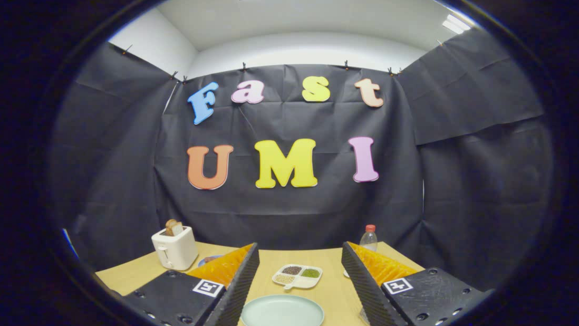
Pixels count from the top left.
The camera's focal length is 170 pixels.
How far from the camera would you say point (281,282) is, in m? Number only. 0.426
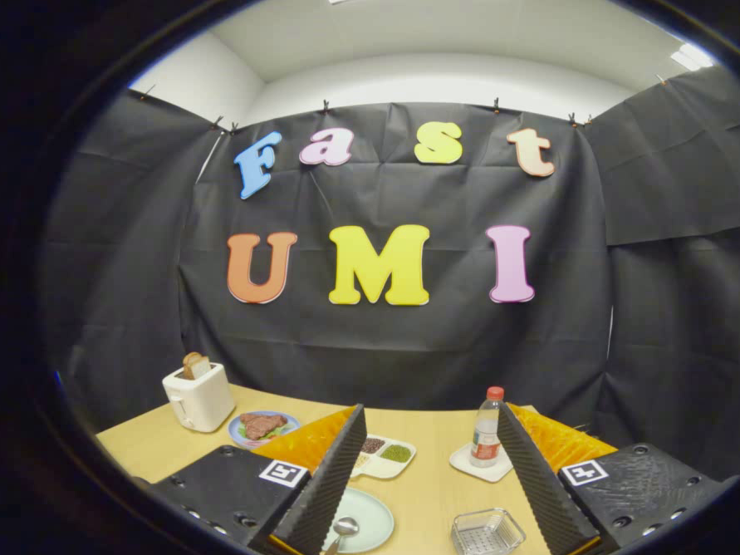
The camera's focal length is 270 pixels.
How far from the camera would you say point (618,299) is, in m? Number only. 0.630
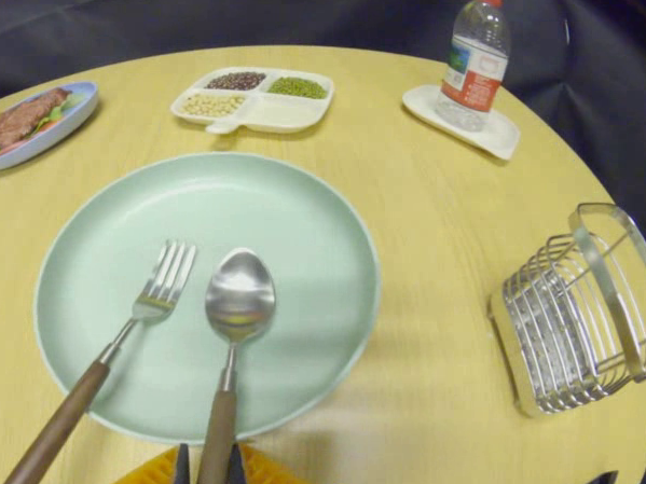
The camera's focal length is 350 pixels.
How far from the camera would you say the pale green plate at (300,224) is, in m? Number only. 0.230
